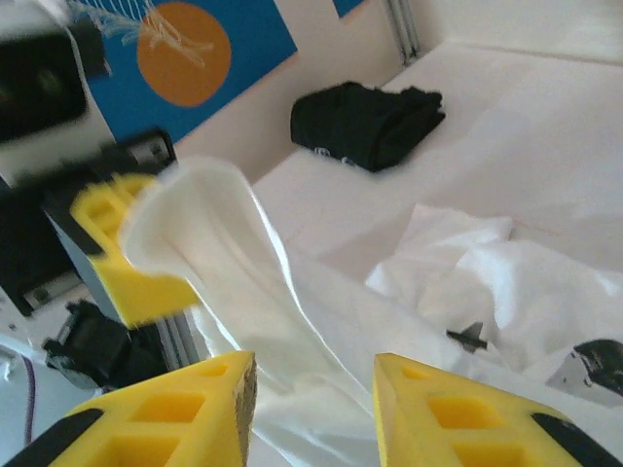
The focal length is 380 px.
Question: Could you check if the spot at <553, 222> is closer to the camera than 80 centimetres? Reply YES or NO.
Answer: YES

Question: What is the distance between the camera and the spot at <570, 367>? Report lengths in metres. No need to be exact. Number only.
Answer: 0.28

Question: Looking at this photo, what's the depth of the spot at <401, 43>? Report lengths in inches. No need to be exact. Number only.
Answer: 33

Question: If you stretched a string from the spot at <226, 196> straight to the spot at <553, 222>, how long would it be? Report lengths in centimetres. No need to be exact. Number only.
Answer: 41

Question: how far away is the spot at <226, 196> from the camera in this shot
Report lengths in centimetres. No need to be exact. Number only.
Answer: 12

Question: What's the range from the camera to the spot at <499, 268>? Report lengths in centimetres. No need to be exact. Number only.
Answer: 37

